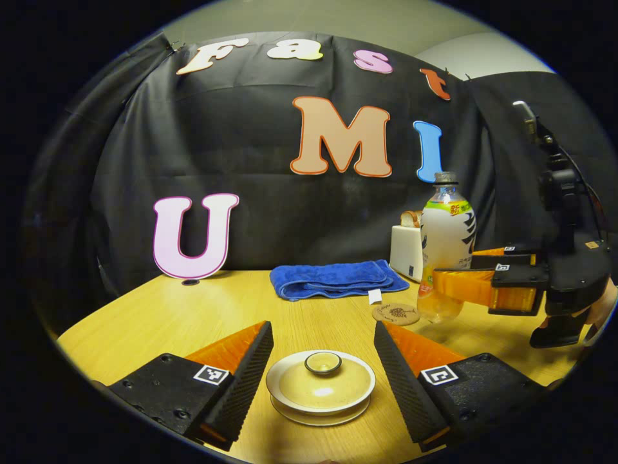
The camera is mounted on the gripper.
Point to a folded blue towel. (x=334, y=278)
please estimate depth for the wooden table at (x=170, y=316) 0.30 m
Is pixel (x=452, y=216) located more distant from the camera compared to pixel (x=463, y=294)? yes
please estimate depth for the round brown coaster 0.32 m
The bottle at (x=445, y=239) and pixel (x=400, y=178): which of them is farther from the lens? pixel (x=400, y=178)
